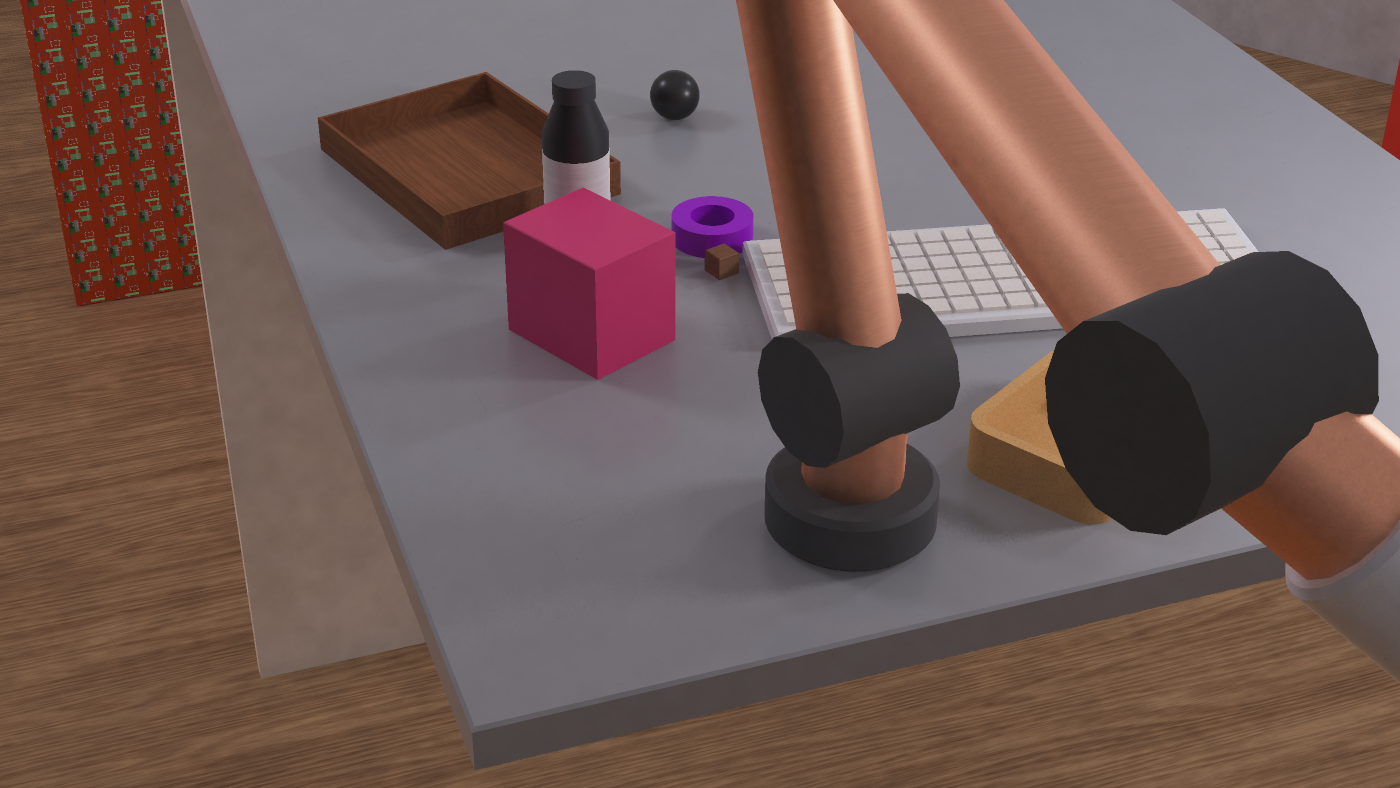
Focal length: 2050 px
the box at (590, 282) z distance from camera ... 4.2 ft
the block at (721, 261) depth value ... 4.7 ft
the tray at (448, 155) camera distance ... 5.2 ft
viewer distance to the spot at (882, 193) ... 5.1 ft
